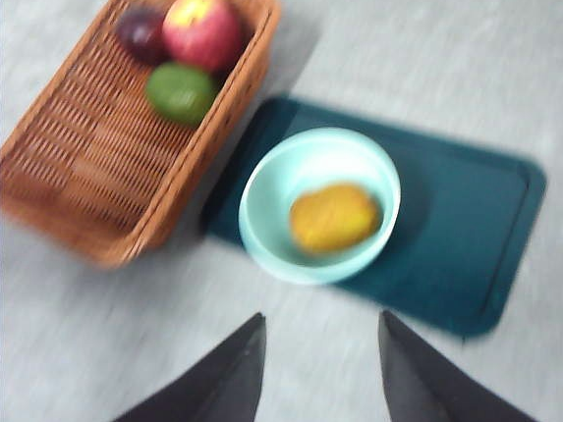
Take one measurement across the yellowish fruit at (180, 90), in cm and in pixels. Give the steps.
Physical size ≈ 5.3 cm
Edges: (167, 118), (193, 66)
Apparent size = √((193 − 167)² + (118 − 66)²) = 58 px
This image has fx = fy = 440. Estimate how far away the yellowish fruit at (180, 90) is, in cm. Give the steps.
Depth = focal length × physical size ÷ apparent size = 440 × 5.3 ÷ 58 = 40.2 cm
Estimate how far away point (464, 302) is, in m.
0.34
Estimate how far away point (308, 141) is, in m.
0.36
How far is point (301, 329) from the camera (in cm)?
35.8
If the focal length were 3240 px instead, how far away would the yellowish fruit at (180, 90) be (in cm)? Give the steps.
Depth = focal length × physical size ÷ apparent size = 3240 × 5.3 ÷ 58 = 296.1 cm
